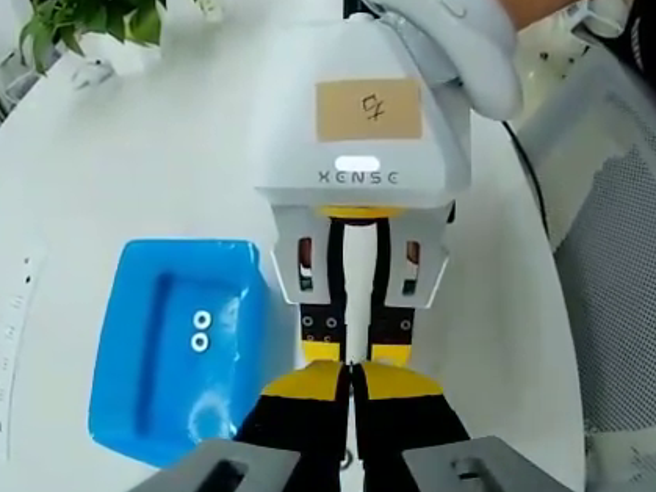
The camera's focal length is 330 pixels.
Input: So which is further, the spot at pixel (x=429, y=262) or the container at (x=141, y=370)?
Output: the container at (x=141, y=370)
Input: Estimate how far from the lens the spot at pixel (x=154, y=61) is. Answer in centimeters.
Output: about 52.0 centimeters
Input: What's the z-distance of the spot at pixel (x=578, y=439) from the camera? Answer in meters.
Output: about 0.177 meters
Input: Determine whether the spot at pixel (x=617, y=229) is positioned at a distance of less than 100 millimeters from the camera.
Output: nope
